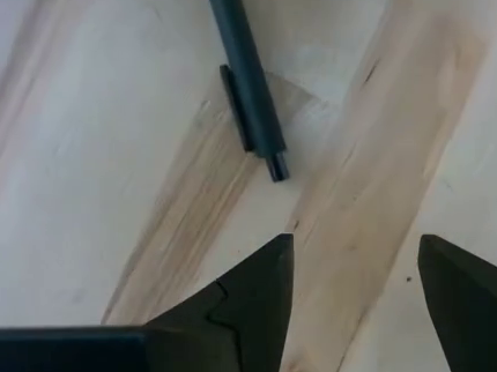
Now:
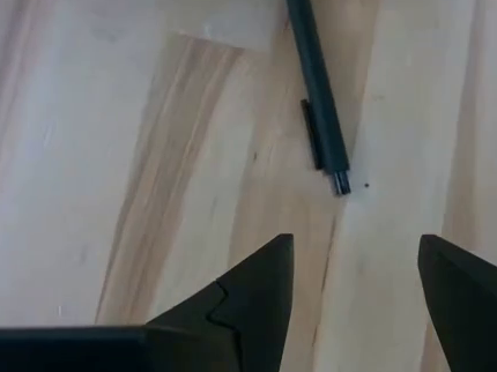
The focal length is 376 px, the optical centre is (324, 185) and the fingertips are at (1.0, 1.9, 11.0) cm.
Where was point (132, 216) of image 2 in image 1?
[142, 265]
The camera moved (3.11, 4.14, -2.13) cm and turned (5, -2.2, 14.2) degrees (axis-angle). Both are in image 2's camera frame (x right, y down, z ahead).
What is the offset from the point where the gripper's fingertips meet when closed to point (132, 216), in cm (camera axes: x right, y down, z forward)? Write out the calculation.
Same point in image 1: (142, 265)
Lens distortion: small
Without the rotation = (142, 265) rotated by (-5, 2.2, -14.2) degrees = (184, 339)
Parallax in y = 339 − 216 = 123 px
Pixels from centre = 339 − 185 = 154 px
Depth = (focal length × move down − pixels from centre × move ahead) / parallax = (376 × 4.14 − 154 × (-2.13)) / 123 = (1556.64 − (-328.02)) / 123 = 1884.66 / 123 = 15.3 cm
Right of the camera = (x − centre x) × depth / focal length = (132 − 324) × 15.3 / 376 = -7.8 cm
Down from the camera = (y − centre y) × depth / focal length = (216 − 185) × 15.3 / 376 = 1.3 cm
From the fingertips = (right, down, depth) − fingertips = (-7.8, 1.3, 15.3) − (1.0, 1.9, 11.0) = (-8.8, -0.6, 4.3) cm
Would the fingertips close on that exact spot? no
